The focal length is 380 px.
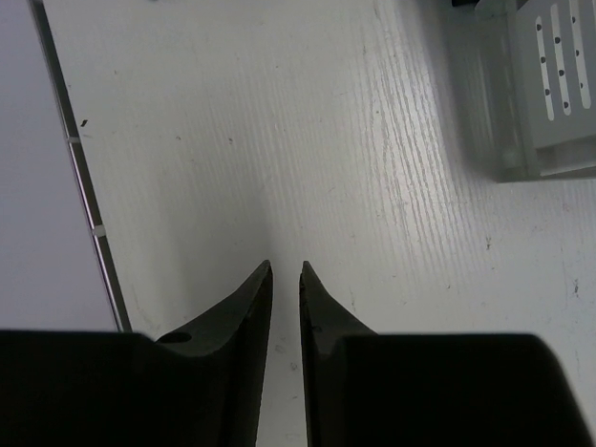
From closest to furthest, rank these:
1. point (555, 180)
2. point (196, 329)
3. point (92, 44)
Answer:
point (196, 329), point (555, 180), point (92, 44)

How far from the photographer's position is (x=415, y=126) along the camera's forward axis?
0.233 meters

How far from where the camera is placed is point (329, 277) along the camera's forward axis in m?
0.246

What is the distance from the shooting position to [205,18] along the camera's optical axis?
23.9 cm

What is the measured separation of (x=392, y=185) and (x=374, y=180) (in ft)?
0.037

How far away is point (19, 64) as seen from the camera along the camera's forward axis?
25.0 cm

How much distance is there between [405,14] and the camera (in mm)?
227

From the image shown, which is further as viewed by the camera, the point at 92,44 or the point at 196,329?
the point at 92,44

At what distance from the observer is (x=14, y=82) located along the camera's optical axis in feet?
0.825

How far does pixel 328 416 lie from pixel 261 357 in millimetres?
64

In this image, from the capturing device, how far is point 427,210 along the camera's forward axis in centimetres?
23.6

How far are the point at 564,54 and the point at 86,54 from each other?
0.273 m

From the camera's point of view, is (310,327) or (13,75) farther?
(13,75)

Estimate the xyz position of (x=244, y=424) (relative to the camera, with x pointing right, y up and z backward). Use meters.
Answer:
(-0.012, -0.043, -0.079)

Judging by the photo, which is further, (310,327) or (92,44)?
(92,44)

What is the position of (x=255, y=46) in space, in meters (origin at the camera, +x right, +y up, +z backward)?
(-0.027, 0.112, -0.237)

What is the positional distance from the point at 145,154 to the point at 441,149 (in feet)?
0.631

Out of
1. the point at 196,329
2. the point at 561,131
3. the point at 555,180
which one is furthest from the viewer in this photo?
the point at 555,180

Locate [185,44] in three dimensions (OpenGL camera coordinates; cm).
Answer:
(-7.2, 11.5, -24.1)

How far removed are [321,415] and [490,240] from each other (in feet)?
0.704

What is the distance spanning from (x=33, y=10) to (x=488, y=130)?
0.304 m

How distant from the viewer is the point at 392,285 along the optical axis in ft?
0.796

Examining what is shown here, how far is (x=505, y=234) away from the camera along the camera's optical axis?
233 mm
